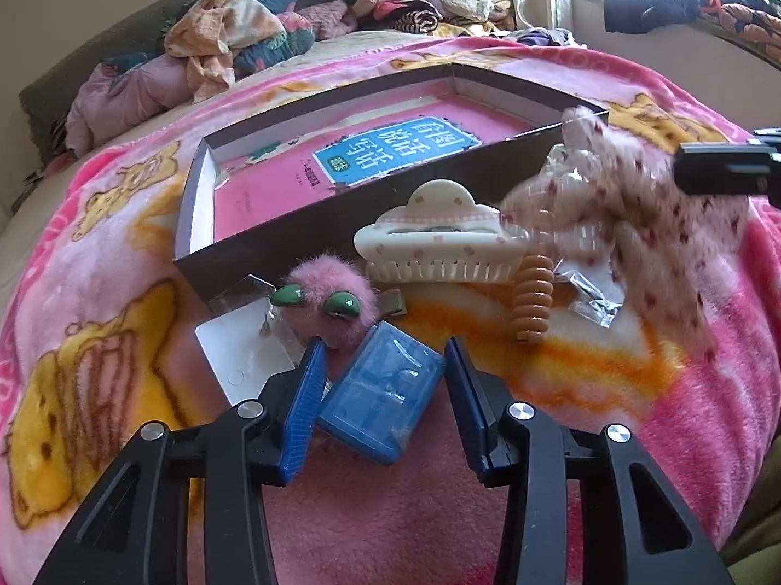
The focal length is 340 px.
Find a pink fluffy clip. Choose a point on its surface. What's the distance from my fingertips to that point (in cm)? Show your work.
Where the fingertips would meet: pixel (383, 353), depth ≈ 13.1 cm
Pink fluffy clip: pixel (324, 298), depth ≈ 12.3 cm
Ahead = object depth − fingertip depth = 12.3 − 13.1 = -0.8 cm
Right of the fingertips ≈ -2.2 cm
Down from the fingertips ≈ -2.3 cm
Distance = √(ahead² + right² + down²) = √((-0.8)² + (-2.2)² + (-2.3)²) = 3.3 cm
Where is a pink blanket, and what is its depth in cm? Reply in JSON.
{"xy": [367, 555], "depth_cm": 7.9}
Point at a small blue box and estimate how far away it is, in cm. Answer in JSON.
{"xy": [376, 402], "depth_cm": 9.6}
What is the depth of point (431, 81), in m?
0.35
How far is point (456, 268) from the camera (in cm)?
14.2
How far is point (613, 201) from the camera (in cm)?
10.1
